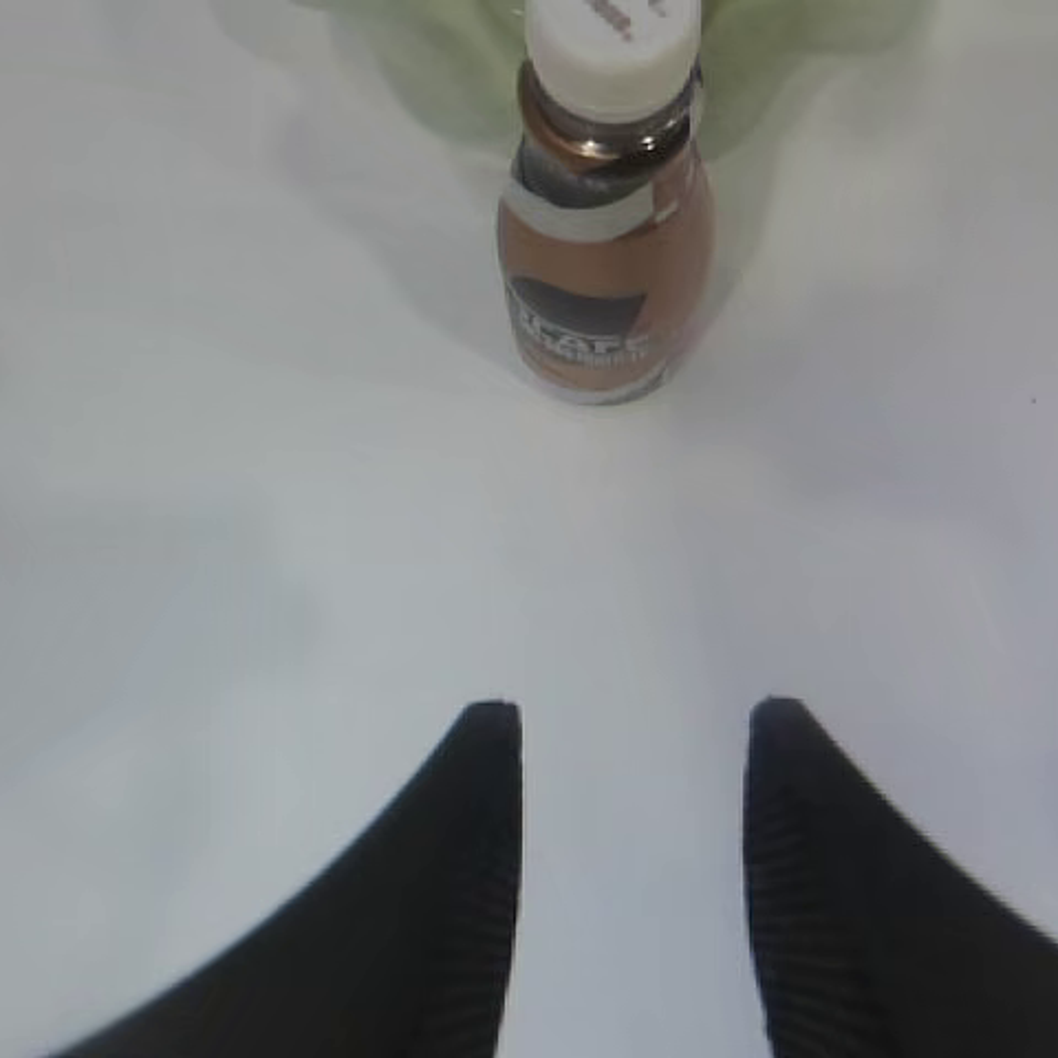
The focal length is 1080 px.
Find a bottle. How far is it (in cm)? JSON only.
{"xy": [605, 203], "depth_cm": 23.7}
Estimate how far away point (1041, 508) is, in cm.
34.6
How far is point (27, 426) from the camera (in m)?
0.35
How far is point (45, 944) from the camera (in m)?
0.31
